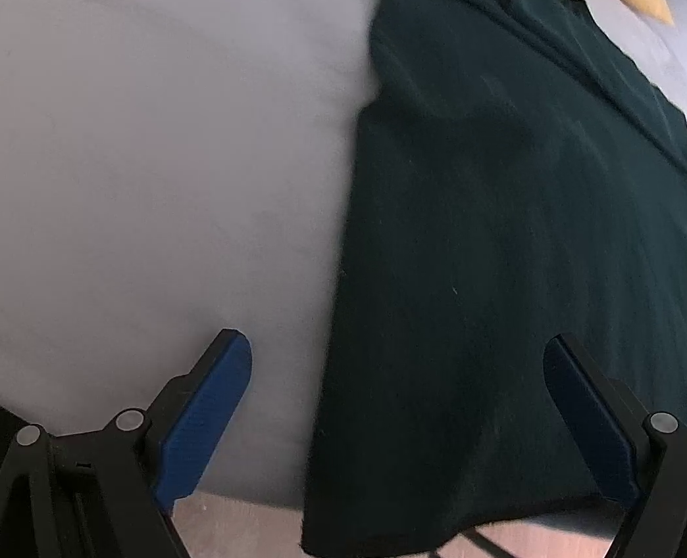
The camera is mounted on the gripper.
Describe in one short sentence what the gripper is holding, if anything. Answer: The gripper's fingers are open and not holding anything.
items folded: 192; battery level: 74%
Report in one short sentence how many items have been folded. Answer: 192 items have been folded.
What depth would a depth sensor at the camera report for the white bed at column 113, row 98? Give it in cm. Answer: 14.7 centimetres.
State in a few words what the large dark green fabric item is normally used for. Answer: Wearing as clothing
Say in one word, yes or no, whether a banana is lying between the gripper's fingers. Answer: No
